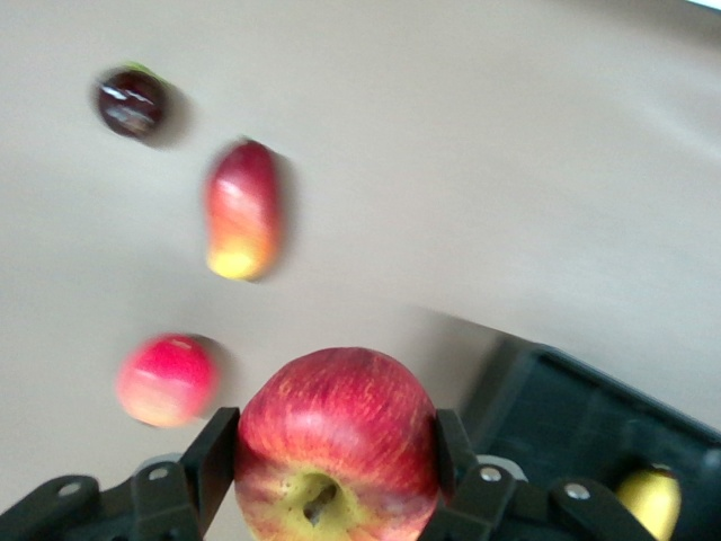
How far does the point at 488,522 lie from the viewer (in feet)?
0.284

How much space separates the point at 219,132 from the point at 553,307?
0.354 m

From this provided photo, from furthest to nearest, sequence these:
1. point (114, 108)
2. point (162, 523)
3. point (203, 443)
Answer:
point (114, 108) > point (203, 443) > point (162, 523)

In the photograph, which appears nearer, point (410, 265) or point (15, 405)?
point (410, 265)

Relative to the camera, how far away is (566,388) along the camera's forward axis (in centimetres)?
40.5

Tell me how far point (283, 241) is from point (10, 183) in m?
0.278

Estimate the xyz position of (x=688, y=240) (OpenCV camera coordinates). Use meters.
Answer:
(0.295, -0.032, 0.394)

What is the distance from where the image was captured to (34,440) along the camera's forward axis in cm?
44.2

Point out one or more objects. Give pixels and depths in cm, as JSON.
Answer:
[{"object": "plain red round fruit", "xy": [168, 379], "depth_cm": 36.7}, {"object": "tray", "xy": [564, 411], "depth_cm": 40.7}]

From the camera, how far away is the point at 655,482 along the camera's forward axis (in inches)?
14.78

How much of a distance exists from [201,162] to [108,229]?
11.3cm

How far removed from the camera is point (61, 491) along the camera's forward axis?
0.329 ft

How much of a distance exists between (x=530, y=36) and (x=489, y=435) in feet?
1.209

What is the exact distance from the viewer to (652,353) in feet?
1.316

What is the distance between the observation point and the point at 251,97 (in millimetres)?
407

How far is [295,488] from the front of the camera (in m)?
0.136

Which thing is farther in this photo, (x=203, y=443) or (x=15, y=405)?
(x=15, y=405)

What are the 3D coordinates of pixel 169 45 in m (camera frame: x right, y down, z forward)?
(-0.184, -0.217, 0.409)
